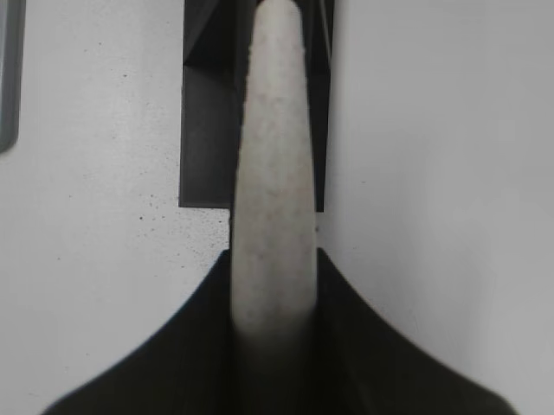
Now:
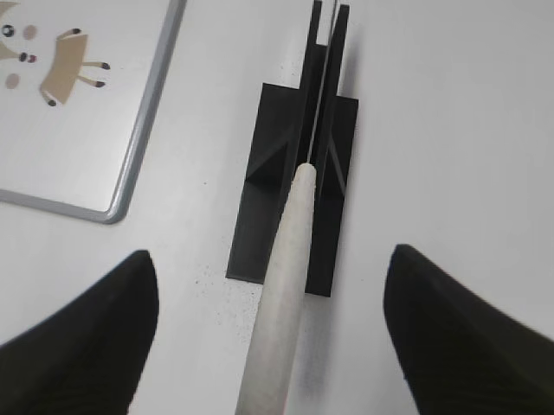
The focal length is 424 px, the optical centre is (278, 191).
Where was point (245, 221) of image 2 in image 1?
[193, 126]
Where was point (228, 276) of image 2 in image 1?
[182, 204]
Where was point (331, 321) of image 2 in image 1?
[327, 240]
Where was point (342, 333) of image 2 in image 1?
[343, 253]
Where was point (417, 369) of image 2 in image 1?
on the gripper
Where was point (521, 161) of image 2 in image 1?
out of view
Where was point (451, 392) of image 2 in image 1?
on the gripper
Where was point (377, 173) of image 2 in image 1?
[372, 30]
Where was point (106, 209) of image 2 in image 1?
out of view
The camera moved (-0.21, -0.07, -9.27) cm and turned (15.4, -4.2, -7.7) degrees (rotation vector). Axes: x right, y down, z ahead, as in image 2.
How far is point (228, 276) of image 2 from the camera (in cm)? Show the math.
Match in image 1: (182, 204)
Lens distortion: small
Without the rotation = (182, 204) rotated by (-15.4, 4.2, 7.7) degrees = (202, 309)
Parallax in y = 309 - 276 = 33 px
Pixels from centre = 309 - 191 = 118 px
Depth = (focal length * move down - pixels from centre * move ahead) / parallax = (424 * (-0.07) - 118 * (-9.27)) / 33 = (-29.68 - (-1093.86)) / 33 = 1064.18 / 33 = 32.2 cm
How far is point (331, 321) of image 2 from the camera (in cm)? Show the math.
Match in image 1: (327, 240)
Lens distortion: small
Without the rotation = (327, 240) rotated by (-15.4, 4.2, 7.7) degrees = (348, 372)
Parallax in y = 372 - 321 = 51 px
Pixels from centre = 372 - 191 = 181 px
Depth = (focal length * move down - pixels from centre * move ahead) / parallax = (424 * (-0.07) - 181 * (-9.27)) / 51 = (-29.68 - (-1677.87)) / 51 = 1648.19 / 51 = 32.3 cm
